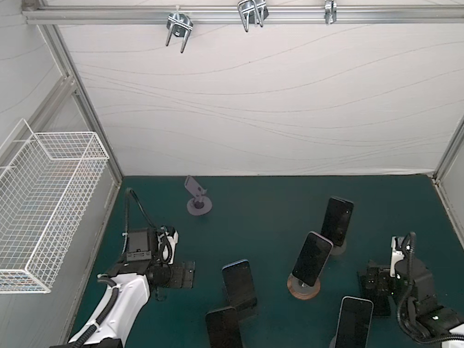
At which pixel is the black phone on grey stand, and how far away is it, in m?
(371, 286), 0.814 m
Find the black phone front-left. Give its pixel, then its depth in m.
(224, 330), 0.757 m
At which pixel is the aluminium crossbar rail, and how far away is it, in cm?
(274, 13), 81.0 cm
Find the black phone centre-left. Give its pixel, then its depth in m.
(237, 277), 0.823 m
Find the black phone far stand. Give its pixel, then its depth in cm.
(336, 224), 99.1 cm
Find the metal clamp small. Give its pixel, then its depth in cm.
(330, 16), 80.2 cm
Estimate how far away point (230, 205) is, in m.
1.142
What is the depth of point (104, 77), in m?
0.975
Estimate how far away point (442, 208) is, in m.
1.169
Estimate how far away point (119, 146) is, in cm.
117.4
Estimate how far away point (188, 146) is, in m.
1.182
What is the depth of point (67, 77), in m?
0.944
